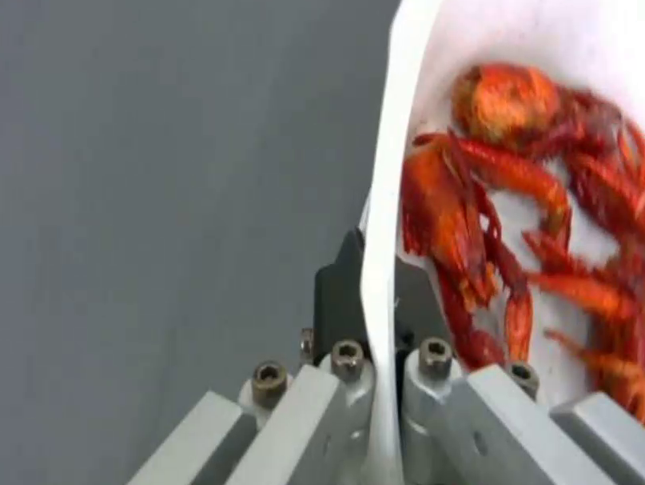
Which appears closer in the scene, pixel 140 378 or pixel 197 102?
pixel 140 378

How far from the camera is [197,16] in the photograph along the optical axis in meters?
0.204

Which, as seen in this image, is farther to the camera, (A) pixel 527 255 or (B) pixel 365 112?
(B) pixel 365 112

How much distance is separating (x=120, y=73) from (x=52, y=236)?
0.216 feet

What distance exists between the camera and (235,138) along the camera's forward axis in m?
0.192

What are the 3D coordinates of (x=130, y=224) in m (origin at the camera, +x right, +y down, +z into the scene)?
(-0.085, -0.006, 0.174)

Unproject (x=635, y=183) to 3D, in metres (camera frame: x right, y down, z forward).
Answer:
(0.142, -0.020, 0.173)

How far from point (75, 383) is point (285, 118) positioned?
5.03 inches

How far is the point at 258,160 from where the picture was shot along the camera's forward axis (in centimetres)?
19.1

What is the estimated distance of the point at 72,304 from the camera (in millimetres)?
163

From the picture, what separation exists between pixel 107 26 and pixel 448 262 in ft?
0.599

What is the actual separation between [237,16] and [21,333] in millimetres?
148

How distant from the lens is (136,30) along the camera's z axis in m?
0.196

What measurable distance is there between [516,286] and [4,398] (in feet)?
0.679

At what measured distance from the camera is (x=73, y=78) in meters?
0.185

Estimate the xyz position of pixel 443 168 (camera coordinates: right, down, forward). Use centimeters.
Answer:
(5.3, -2.4, 16.9)

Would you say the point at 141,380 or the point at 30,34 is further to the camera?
the point at 30,34

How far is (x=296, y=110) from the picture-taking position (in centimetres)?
20.0

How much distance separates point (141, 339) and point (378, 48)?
163 mm

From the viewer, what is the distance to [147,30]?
197 mm

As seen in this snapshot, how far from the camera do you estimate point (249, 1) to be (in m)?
0.211
